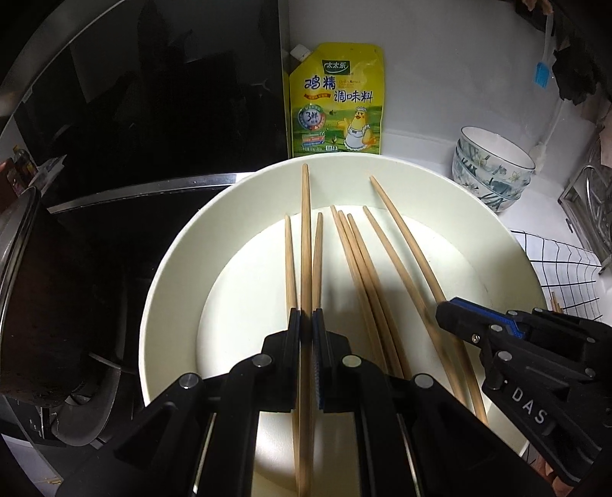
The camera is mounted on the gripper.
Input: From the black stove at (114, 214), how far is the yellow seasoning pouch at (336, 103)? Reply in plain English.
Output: The distance separating the black stove at (114, 214) and the yellow seasoning pouch at (336, 103) is roughly 36.7 cm.
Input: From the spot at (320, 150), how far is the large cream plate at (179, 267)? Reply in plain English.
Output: The distance separating the spot at (320, 150) and the large cream plate at (179, 267) is roughly 23.8 cm.
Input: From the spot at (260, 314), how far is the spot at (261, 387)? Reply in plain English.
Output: The distance separating the spot at (260, 314) and the spot at (261, 387) is roughly 10.3 cm.
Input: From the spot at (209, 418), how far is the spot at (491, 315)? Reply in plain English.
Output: The distance separating the spot at (209, 418) and the spot at (491, 315) is roughly 14.2 cm.
